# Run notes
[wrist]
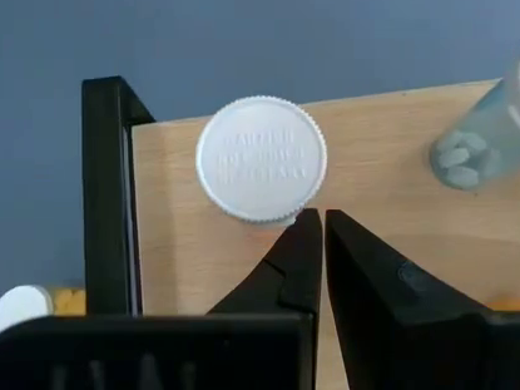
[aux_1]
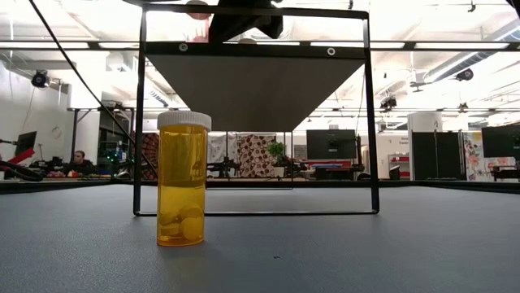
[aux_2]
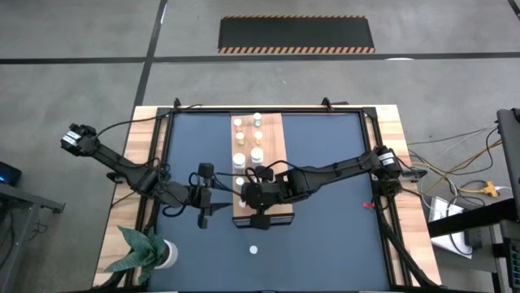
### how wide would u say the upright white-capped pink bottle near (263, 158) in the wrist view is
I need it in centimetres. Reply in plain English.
Probably around 2.7 centimeters.

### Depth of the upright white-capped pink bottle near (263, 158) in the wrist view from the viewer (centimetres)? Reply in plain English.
I'd say 8.5 centimeters.

